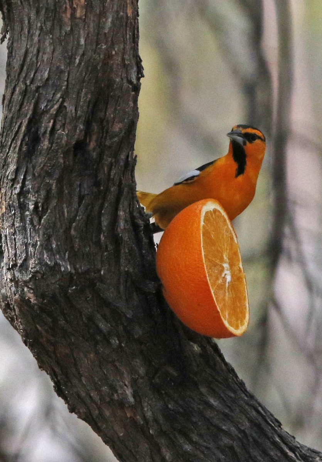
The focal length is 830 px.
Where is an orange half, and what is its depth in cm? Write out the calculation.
Location: (203, 271)
Endpoints: (189, 206), (219, 337)
Size in the image = sqrt((219 - 189)^2 + (337 - 206)^2) = 134 px
Actual size ≈ 6.8 cm
Depth = focal length * actual size / size in the image = 830 * 6.8 / 134 = 42.1 cm
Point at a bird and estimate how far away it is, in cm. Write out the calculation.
Location: (214, 179)
Endpoints: (153, 216), (265, 148)
Size in the image = sqrt((265 - 153)^2 + (216 - 148)^2) = 131 px
Actual size ≈ 8.4 cm
Depth = focal length * actual size / size in the image = 830 * 8.4 / 131 = 53.2 cm
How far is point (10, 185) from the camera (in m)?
0.408
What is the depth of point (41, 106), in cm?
40.4
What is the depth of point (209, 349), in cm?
44.8
